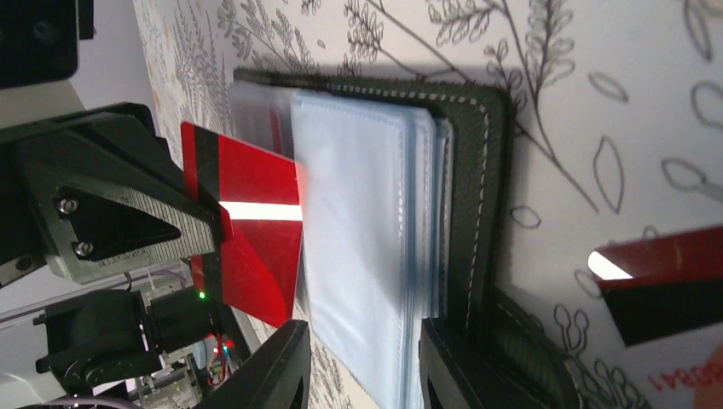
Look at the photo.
| required vertical fingertip shift to the red credit card seen at [240, 176], wrist frame | up by 0.024 meters |
| lateral correction for the red credit card seen at [240, 176] | left by 0.048 meters |
| the red credit card seen at [240, 176] axial distance ahead of gripper | 0.053 meters |
